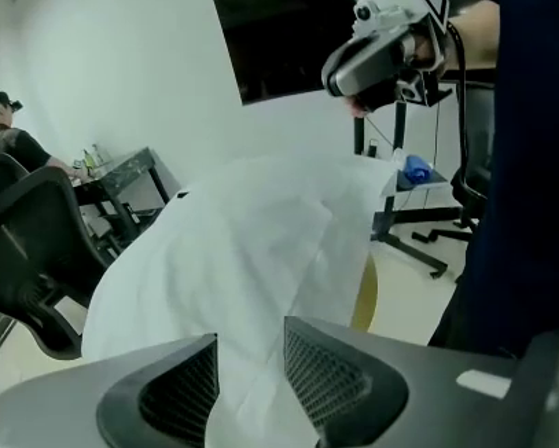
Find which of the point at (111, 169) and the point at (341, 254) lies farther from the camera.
The point at (111, 169)
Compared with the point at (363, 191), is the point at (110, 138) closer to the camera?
No
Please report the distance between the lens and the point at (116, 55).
85.5 centimetres
